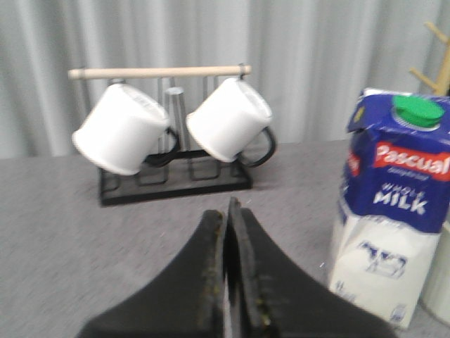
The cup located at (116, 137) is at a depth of 42.1 centimetres.
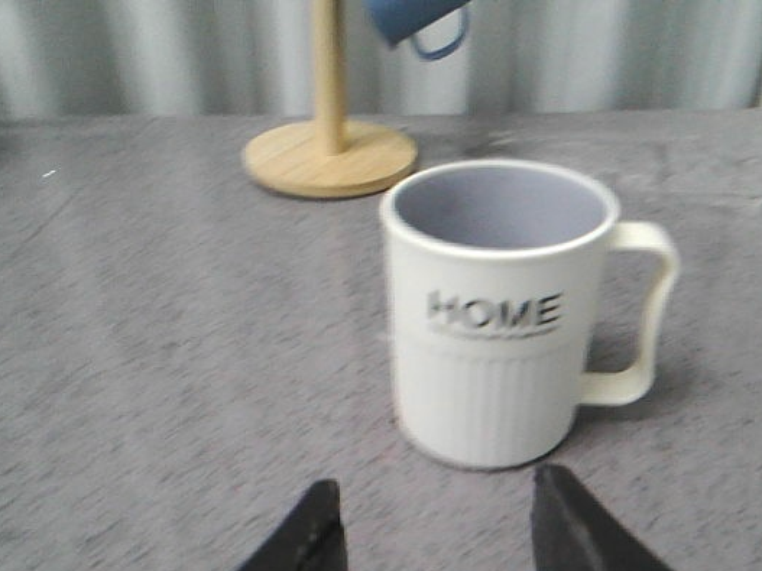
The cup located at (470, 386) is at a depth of 25.8 centimetres.
